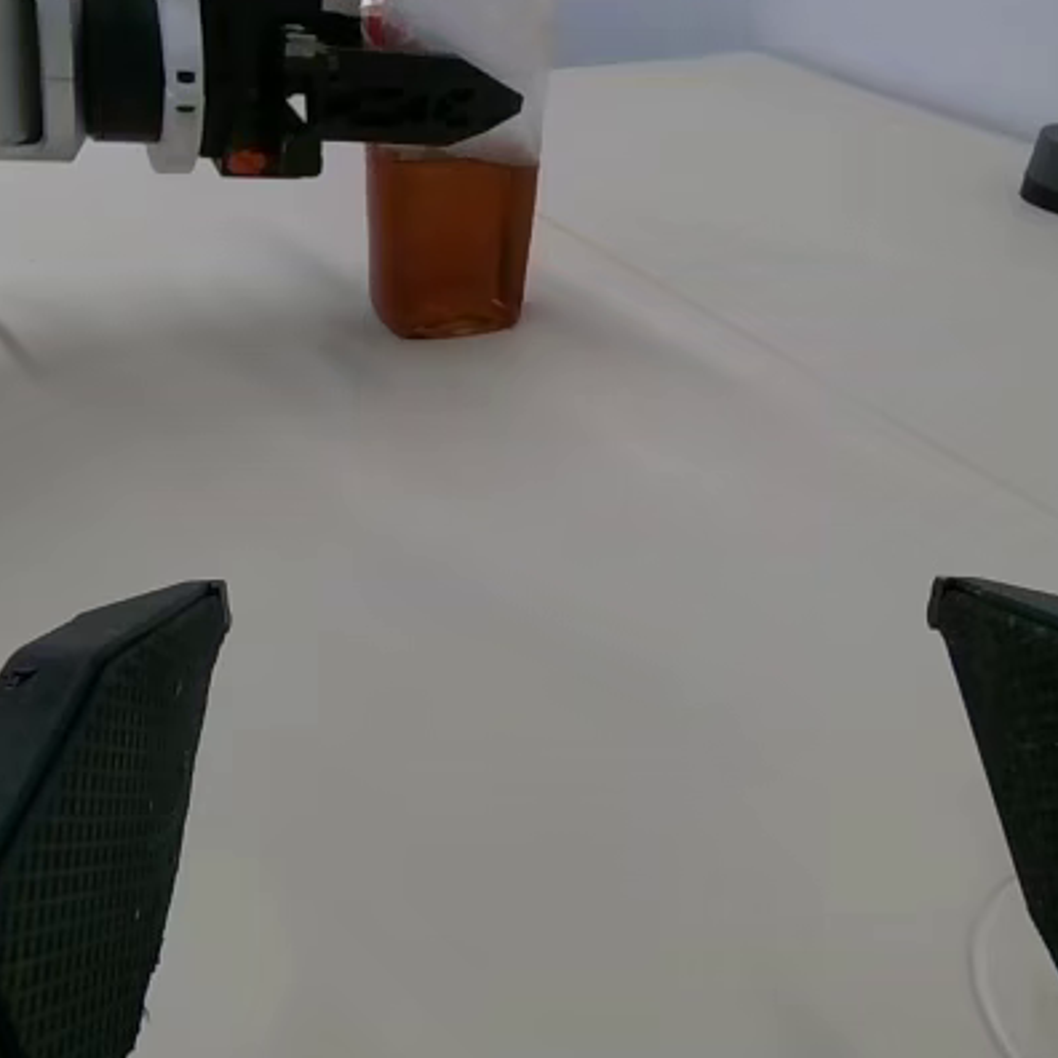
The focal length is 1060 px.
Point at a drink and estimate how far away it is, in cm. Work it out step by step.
Location: (450, 220)
Edge pixels: (437, 338), (454, 160)
Span in pixels = sqrt((454 - 437)^2 + (338 - 160)^2) = 179 px
Physical span: about 6.4 cm
Depth = focal length * physical span / span in pixels = 1060 * 6.4 / 179 = 37.9 cm
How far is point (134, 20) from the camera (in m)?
0.299
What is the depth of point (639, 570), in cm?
28.2
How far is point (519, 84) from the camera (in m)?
0.345
